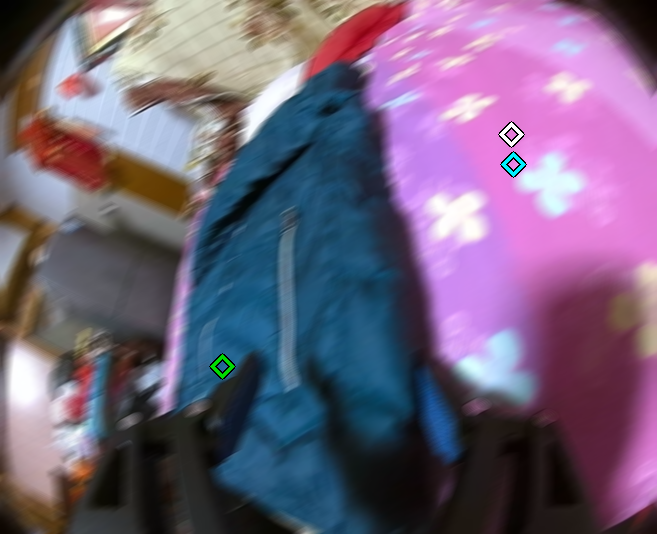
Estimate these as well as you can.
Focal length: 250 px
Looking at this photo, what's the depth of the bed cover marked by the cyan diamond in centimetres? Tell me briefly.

Somewhere near 10 cm.

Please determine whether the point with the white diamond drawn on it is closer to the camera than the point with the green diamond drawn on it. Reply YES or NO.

YES

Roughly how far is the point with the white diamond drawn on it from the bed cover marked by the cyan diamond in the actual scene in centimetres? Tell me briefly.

Around 3 cm, point to point.

